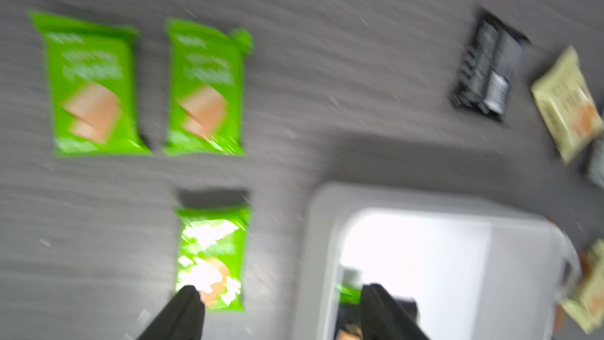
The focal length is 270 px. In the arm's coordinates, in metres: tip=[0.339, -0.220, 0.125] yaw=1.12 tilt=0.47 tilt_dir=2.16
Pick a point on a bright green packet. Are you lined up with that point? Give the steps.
Bright green packet: at (213, 233)
Spot straight below the gripper: (236, 217)
Gap right in the picture ≈ -0.016 m
Gap up in the picture ≈ -0.009 m
Picture right, in the arm's axes = (cos(yaw), sin(yaw)) = (cos(1.12), sin(1.12)) = (0.436, 0.900)
Picture up, in the arm's axes = (-sin(yaw), cos(yaw)) = (-0.900, 0.436)
Move = gap right * picture right + gap up * picture up = -0.016 * (0.436, 0.900) + (-0.009) * (-0.900, 0.436) = (0.001, -0.018) m
New position = tip + move = (0.339, -0.220) + (0.001, -0.018) = (0.340, -0.238) m
Length of the move = sqrt(0.001^2 + (-0.018)^2) = 0.018 m
Lined up (within 0.02 m)? 0.018 < 0.02, so yes
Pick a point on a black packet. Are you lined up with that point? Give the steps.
Black packet: at (493, 54)
Spot straight below the gripper: (236, 217)
Gap right in the picture ≈ 0.221 m
Gap up in the picture ≈ 0.119 m
Picture right, in the arm's axes = (cos(yaw), sin(yaw)) = (cos(1.12), sin(1.12)) = (0.436, 0.900)
Picture up, in the arm's axes = (-sin(yaw), cos(yaw)) = (-0.900, 0.436)
Move = gap right * picture right + gap up * picture up = 0.221 * (0.436, 0.900) + 0.119 * (-0.900, 0.436) = (-0.011, 0.251) m
New position = tip + move = (0.339, -0.220) + (-0.011, 0.251) = (0.328, 0.031) m
Length of the move = sqrt((-0.011)^2 + 0.251^2) = 0.251 m
Lined up (within 0.02 m)? 0.251 >= 0.02, so no
